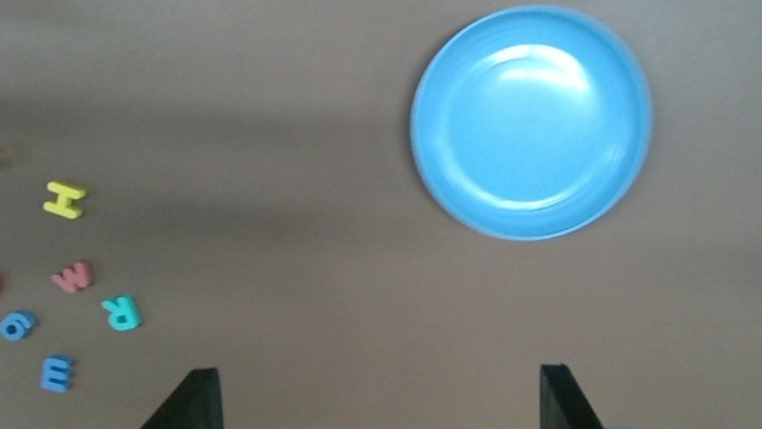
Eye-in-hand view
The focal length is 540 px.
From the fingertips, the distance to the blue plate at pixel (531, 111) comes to 0.35 meters.
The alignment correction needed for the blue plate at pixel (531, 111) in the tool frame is 0.11 meters to the right and 0.08 meters up.
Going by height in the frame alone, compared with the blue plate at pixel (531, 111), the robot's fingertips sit lower.
